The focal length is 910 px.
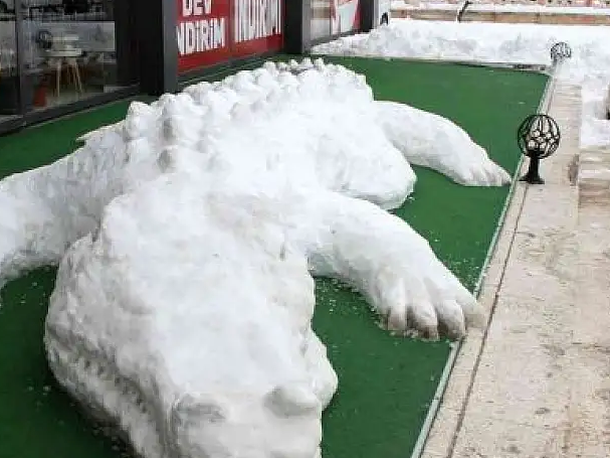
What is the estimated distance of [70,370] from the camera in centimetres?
274

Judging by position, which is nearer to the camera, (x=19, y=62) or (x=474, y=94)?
(x=19, y=62)

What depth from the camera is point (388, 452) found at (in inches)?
110

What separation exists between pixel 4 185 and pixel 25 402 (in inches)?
65.4

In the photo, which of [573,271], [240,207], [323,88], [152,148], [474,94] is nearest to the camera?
[240,207]

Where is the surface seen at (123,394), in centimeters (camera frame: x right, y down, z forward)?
(-50, 46, 248)

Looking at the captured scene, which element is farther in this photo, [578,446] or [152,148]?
[152,148]

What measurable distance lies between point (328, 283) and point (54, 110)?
5.24m

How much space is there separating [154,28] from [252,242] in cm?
749

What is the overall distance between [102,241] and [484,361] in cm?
155

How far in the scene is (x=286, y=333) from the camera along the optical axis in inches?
98.4

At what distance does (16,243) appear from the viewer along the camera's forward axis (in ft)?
13.3

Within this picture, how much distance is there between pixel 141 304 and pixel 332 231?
1652 mm

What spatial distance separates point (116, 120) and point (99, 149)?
468 centimetres

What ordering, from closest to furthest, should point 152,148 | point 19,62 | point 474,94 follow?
point 152,148
point 19,62
point 474,94

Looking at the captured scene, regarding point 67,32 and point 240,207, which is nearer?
point 240,207

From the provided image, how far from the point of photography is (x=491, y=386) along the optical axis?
3292 mm

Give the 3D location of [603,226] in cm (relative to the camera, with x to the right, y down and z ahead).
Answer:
(192, -1, 596)

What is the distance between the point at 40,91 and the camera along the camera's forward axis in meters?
8.36

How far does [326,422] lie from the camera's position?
9.65ft

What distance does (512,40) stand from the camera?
1771 centimetres

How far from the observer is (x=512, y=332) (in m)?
3.80

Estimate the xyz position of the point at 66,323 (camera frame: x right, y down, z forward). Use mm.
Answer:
(-722, 286, 2705)
